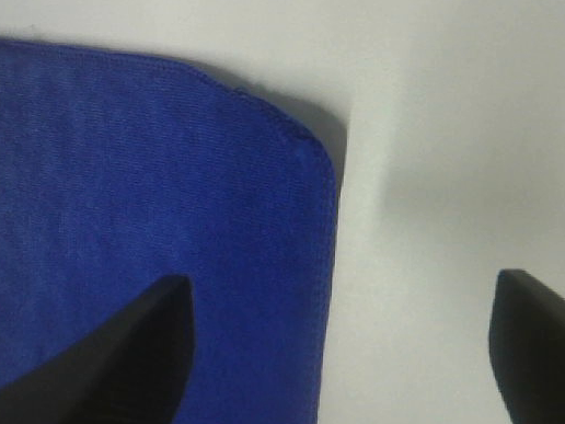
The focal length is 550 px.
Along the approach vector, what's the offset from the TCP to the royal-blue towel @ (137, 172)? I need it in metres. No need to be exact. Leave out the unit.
0.09
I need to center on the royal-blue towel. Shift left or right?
left
